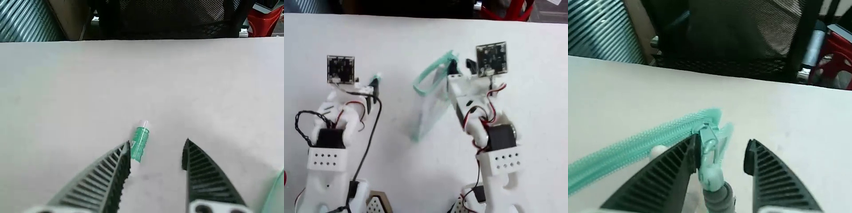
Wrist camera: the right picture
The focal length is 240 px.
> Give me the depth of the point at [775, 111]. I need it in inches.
~14 in
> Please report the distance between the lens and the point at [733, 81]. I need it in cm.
~40 cm
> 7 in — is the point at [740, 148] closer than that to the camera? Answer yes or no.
No
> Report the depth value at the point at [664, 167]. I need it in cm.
~11 cm
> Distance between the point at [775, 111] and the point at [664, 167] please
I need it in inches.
~11 in
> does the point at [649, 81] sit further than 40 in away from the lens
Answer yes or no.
No
